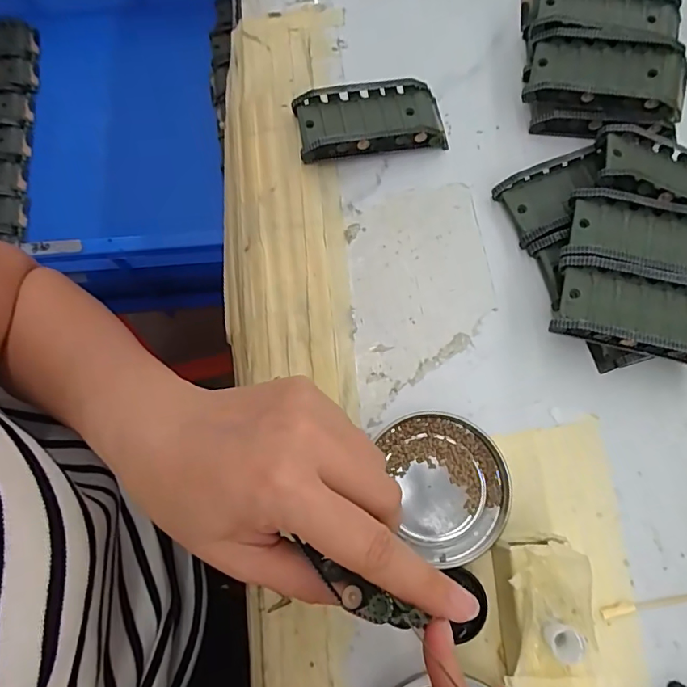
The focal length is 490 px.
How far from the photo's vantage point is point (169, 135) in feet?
1.859

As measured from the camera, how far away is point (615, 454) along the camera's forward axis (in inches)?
10.75

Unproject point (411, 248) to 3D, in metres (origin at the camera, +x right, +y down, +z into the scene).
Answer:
(0.044, -0.060, 0.312)

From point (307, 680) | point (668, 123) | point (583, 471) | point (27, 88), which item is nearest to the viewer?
point (307, 680)

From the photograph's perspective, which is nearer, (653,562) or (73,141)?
(653,562)

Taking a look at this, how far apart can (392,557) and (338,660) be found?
0.114 meters

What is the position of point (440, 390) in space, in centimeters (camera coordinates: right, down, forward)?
(5.7, 2.8, 28.5)

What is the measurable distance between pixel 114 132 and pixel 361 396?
1.561 feet

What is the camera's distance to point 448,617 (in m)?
0.174

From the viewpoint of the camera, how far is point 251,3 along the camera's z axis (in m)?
0.375

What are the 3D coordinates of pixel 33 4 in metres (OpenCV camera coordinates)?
(-0.349, -0.381, 0.561)

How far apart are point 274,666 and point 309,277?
0.694 feet

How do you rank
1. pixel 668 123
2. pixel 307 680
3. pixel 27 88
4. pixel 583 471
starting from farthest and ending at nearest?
pixel 27 88 > pixel 668 123 > pixel 583 471 > pixel 307 680

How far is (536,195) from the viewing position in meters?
0.311

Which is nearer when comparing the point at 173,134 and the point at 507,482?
the point at 507,482

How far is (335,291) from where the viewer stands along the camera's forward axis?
11.81 inches

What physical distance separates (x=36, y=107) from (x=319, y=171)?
0.433m

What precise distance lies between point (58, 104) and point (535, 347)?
1.925 ft

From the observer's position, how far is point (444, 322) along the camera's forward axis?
29.7 cm

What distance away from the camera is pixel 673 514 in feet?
0.865

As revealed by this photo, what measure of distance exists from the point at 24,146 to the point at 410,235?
18.46 inches

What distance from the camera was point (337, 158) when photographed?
1.069ft

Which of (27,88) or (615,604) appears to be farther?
(27,88)
